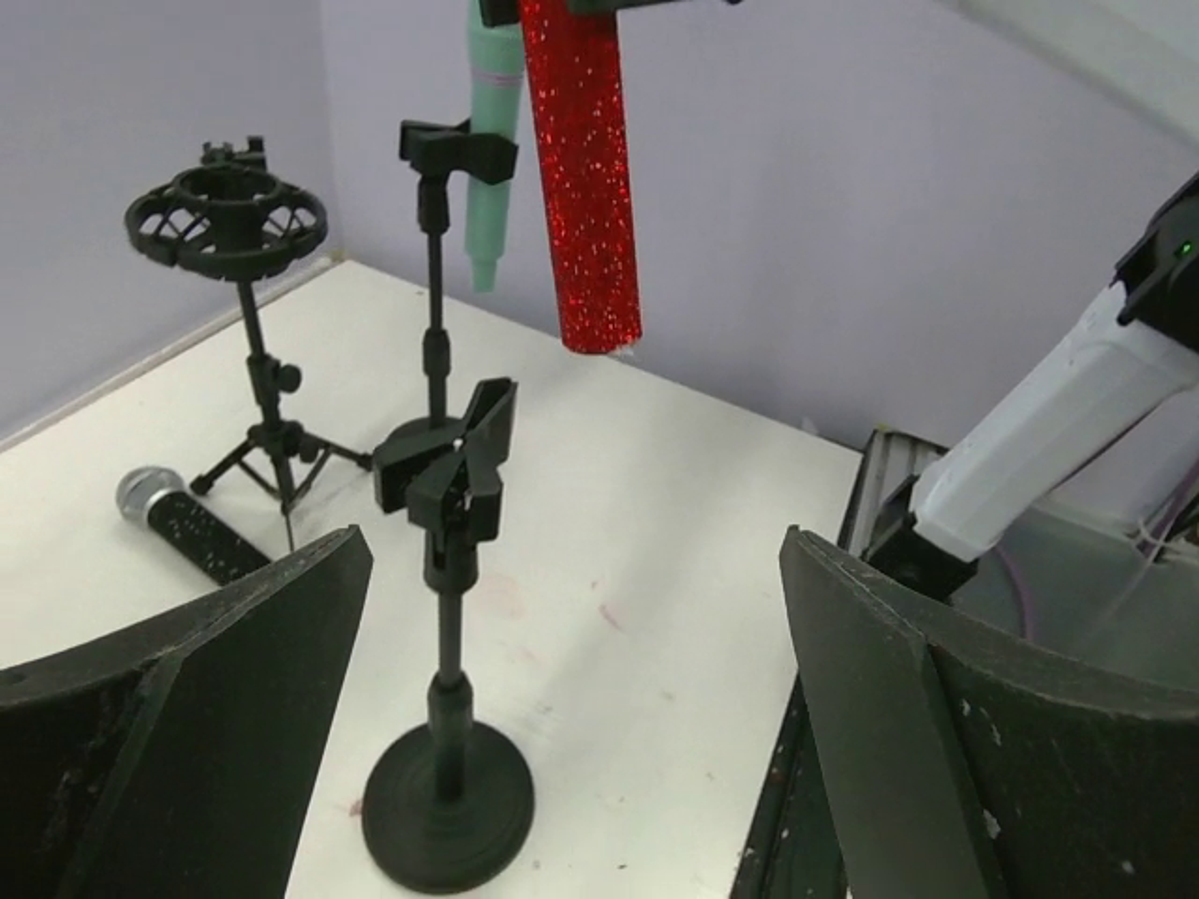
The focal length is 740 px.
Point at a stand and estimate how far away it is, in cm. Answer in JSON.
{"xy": [227, 223], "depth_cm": 35.8}
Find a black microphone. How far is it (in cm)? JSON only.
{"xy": [156, 501], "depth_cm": 57.9}
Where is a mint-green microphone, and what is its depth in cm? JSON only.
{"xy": [497, 47], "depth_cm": 48.3}
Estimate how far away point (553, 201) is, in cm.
31.5
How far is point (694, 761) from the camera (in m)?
0.524
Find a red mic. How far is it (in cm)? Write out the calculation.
Pixel: (572, 51)
Edge pixels: (542, 179), (628, 168)
Size in the image = √((628 − 542)² + (179 − 168)²) = 87 px
True size ≈ 3.6 cm
Distance = focal length × true size ÷ size in the image = 740 × 3.6 ÷ 87 = 30.6 cm
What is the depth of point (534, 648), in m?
0.575
